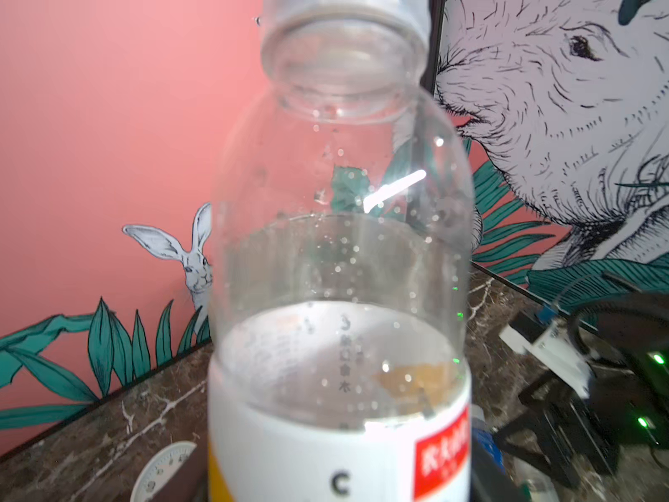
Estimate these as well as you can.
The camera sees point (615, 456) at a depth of 27.8 cm.
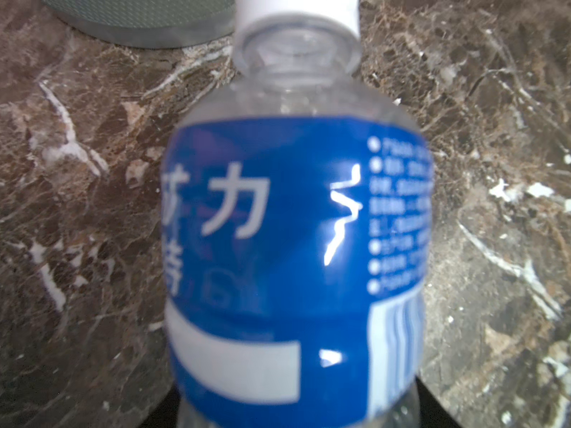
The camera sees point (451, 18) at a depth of 15.3 cm.
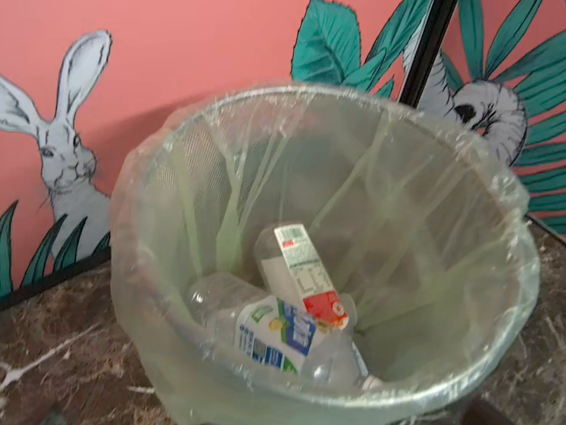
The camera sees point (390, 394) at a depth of 19.9 cm.
